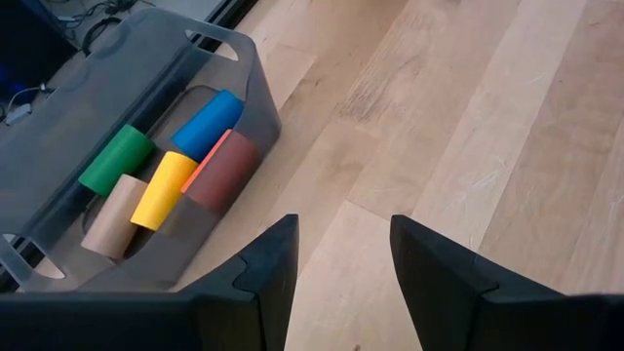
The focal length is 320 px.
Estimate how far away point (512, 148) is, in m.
0.224
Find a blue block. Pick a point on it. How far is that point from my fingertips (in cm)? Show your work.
Where the fingertips would meet: pixel (343, 234), depth ~ 11.0 cm
Blue block: pixel (196, 137), depth ~ 25.1 cm
Ahead = object depth - fingertip depth = 25.1 - 11.0 = 14.1 cm
Right of the fingertips ~ -10.4 cm
Down from the fingertips ~ -5.2 cm
Straight-line distance = sqrt(ahead**2 + right**2 + down**2) = sqrt(14.1**2 + (-10.4)**2 + (-5.2)**2) = 18.3 cm
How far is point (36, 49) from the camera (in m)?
1.886
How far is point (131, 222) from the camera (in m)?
0.240
